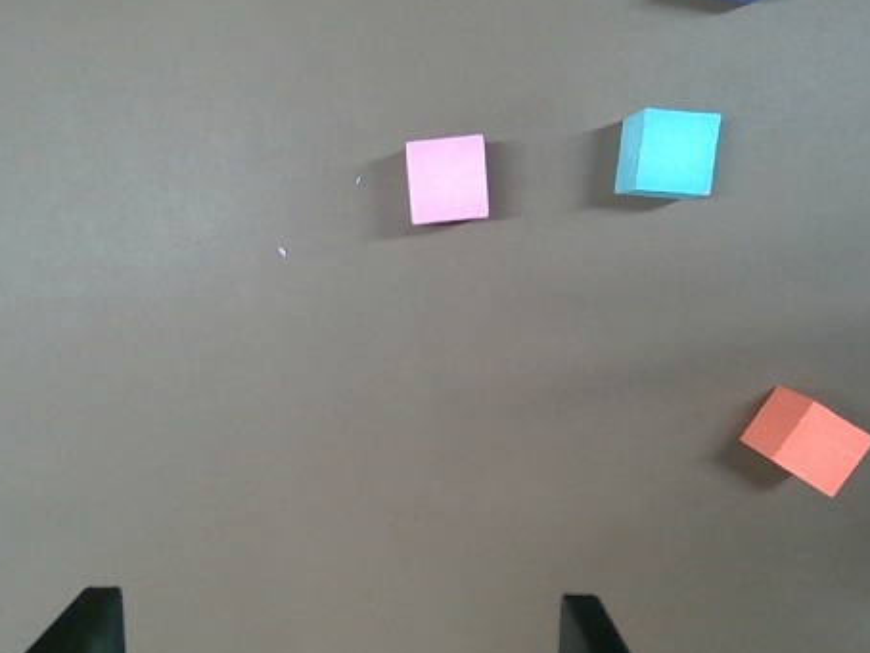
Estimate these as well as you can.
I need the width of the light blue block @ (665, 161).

7.0 centimeters

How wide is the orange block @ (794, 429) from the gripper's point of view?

5.7 centimeters

